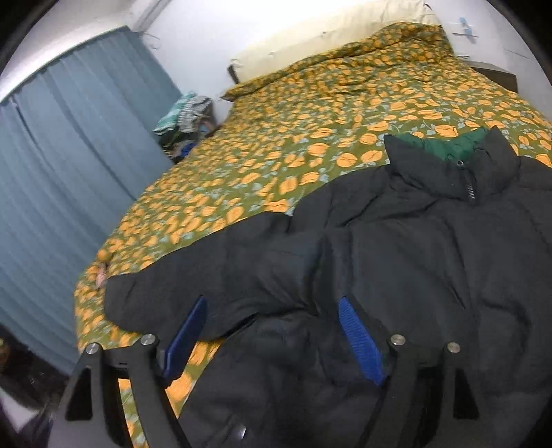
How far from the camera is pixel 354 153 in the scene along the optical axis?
0.350 m

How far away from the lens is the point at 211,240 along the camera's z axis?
1.095ft

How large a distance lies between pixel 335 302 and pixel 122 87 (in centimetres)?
239.6

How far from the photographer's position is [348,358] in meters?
0.138

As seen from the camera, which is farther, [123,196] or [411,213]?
[123,196]

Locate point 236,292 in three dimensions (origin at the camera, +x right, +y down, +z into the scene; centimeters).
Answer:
(-4.2, 6.3, 23.9)

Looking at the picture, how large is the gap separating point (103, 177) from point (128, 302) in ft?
5.297

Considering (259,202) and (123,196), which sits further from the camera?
(123,196)

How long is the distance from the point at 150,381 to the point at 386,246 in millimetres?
205

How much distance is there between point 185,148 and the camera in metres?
1.810

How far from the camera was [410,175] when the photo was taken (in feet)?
0.686

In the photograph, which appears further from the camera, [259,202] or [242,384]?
[259,202]

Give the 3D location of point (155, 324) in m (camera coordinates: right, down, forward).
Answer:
(-0.188, 0.139, 0.283)

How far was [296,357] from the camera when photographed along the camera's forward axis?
16.0 cm

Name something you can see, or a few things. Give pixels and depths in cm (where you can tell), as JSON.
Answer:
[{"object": "dark nightstand", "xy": [493, 74]}, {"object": "blue curtain", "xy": [69, 172]}, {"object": "black puffer jacket", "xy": [414, 258], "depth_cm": 16.0}]

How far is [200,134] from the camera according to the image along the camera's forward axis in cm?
190.6

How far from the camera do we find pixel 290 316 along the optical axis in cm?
19.0

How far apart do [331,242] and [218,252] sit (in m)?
0.163
